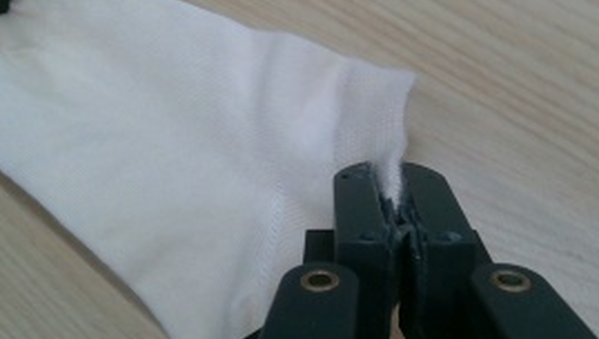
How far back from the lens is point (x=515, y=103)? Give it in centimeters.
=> 14.3cm.
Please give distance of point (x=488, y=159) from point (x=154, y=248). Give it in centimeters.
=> ~9.6cm
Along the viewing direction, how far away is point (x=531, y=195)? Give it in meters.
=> Around 0.130m.
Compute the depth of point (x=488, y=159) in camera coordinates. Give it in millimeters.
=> Maybe 137mm.
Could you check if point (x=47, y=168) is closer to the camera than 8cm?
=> No
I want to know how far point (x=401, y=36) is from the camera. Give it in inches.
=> I'd say 6.4in.
